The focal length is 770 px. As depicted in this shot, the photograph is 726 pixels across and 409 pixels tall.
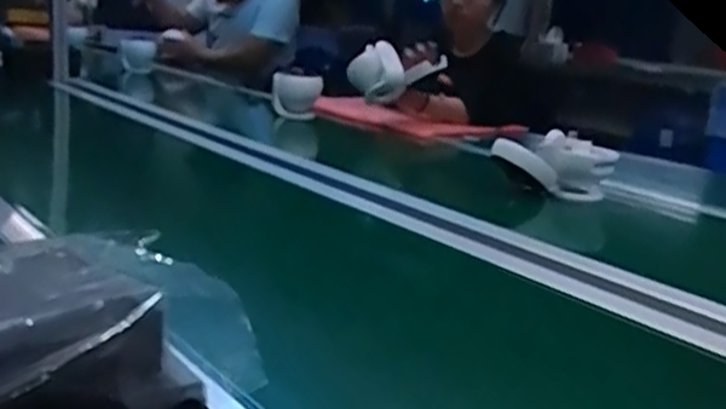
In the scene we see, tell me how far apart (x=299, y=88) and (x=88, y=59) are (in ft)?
4.499

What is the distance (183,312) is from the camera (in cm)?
43.6

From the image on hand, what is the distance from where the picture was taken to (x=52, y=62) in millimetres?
1999

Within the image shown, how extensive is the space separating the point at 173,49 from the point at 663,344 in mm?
2209

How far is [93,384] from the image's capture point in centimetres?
38.9

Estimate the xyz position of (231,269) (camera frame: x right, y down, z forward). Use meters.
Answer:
(-0.254, 0.125, 1.488)

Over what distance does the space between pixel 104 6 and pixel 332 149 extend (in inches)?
46.88

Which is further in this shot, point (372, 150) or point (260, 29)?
point (260, 29)

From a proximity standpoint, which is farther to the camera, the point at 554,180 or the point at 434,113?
the point at 434,113

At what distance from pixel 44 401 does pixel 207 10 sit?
258.3 cm

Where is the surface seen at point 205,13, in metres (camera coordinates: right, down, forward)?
(-0.585, -0.706, 2.844)

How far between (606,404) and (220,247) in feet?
3.015

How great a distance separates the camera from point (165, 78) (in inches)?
92.52

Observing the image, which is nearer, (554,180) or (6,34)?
(554,180)

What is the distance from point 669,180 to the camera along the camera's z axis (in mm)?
2287

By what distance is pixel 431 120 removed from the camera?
175.4cm

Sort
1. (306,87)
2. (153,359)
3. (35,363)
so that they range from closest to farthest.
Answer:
(35,363)
(153,359)
(306,87)

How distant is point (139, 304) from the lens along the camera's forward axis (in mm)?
419

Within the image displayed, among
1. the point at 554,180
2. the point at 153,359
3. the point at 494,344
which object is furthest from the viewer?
the point at 554,180

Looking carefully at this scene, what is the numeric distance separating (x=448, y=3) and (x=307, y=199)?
2.172 feet

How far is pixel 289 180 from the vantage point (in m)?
1.418

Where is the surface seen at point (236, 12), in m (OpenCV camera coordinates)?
(-0.405, -0.614, 2.460)

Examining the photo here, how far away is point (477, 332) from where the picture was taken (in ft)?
3.542
